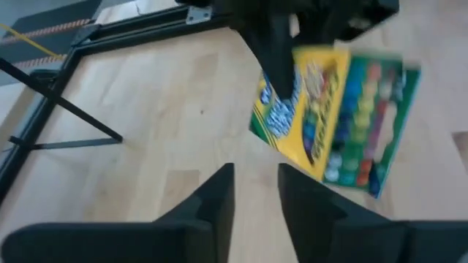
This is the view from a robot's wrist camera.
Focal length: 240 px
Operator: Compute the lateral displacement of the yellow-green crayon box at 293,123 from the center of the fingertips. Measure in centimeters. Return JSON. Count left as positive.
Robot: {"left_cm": -2.7}
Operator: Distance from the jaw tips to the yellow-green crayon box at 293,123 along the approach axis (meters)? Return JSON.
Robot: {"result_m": 0.051}
